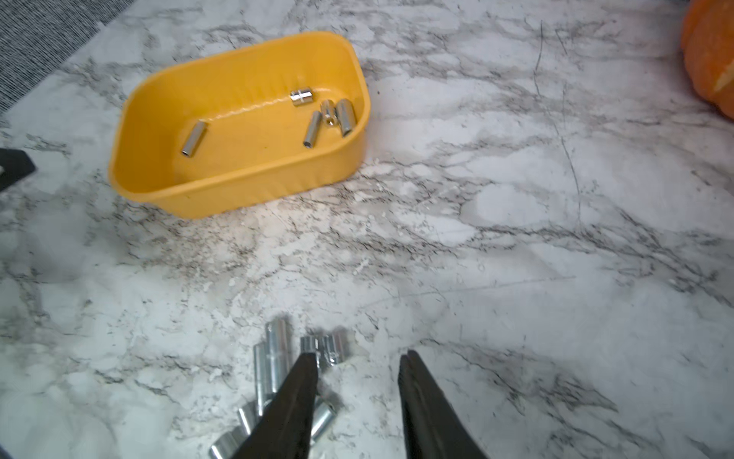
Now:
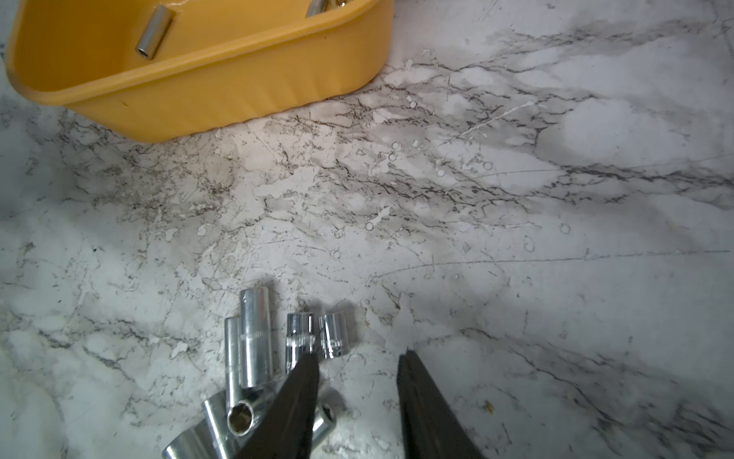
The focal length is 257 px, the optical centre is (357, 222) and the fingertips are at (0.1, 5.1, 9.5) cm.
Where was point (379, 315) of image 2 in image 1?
[364, 335]
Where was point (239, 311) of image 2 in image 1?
[264, 339]
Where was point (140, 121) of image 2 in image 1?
[192, 207]
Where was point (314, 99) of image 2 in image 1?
[314, 186]
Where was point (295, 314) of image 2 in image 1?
[305, 337]
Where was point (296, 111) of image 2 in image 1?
[301, 194]
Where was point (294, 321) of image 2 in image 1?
[305, 342]
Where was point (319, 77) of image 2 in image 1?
[319, 175]
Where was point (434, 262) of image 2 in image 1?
[400, 295]
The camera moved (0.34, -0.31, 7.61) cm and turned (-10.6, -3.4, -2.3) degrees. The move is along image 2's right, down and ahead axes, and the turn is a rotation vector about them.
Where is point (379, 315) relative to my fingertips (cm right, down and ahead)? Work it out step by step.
Match in image 1: (364, 335)
Lens distortion: small, but non-square pixels can throw off triangulation
Depth ≈ 14.8 cm
Right of the camera ≈ 1.2 cm
Down from the camera ≈ 5.0 cm
From the fingertips = (right, down, depth) − fingertips = (1.2, 5.0, 14.8) − (0.1, 5.1, 9.5) = (1.1, -0.1, 5.3) cm
If I closed now, would that point be between the fingertips? no
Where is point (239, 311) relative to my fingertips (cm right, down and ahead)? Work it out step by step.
Match in image 1: (264, 339)
Lens distortion: small
Without the rotation = (264, 339) rotated by (10.6, 3.4, 2.3) degrees = (283, 281)
Parallax in x = 283 − 239 = 44 px
Pixels from centre = 283 − 357 = -74 px
Depth = (focal length × move right − pixels from centre × move ahead) ÷ parallax = (257 × 0.34 − (-74) × 7.61) ÷ 44 = (87.38 − (-563.14)) ÷ 44 = 650.52 ÷ 44 = 14.8 cm
Right of the camera ≈ -6.8 cm
Down from the camera ≈ 4.8 cm
From the fingertips = (right, down, depth) − fingertips = (-6.8, 4.8, 14.8) − (0.1, 5.1, 9.5) = (-6.9, -0.3, 5.3) cm
If I closed now, would that point be between the fingertips? no
